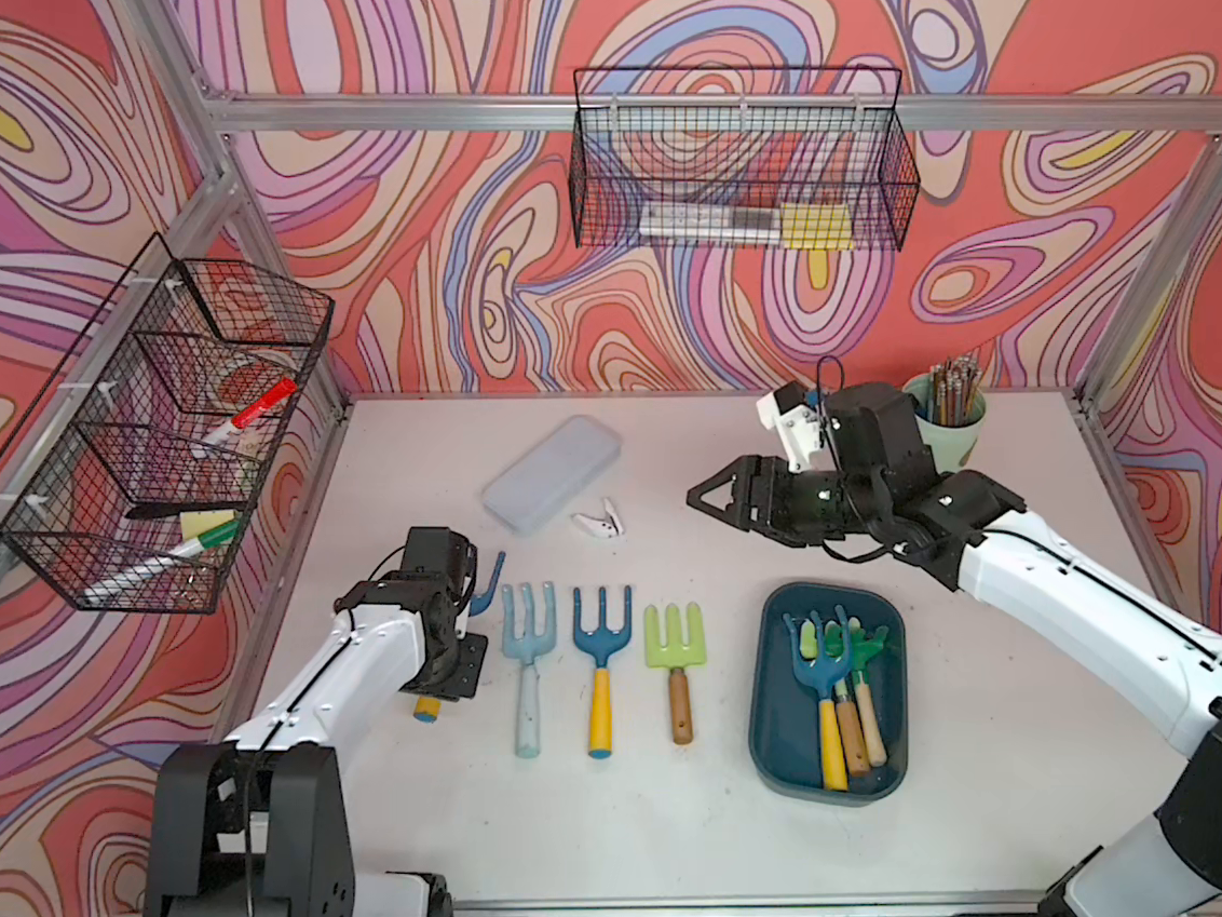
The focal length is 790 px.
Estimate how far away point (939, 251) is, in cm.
109.0
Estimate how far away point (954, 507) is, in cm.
58.3
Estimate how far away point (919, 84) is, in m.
0.925
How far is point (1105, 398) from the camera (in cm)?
124.8
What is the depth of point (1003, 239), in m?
1.059
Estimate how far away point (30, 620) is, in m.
0.687
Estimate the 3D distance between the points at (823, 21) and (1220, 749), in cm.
79.4
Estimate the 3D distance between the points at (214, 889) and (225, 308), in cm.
76.8
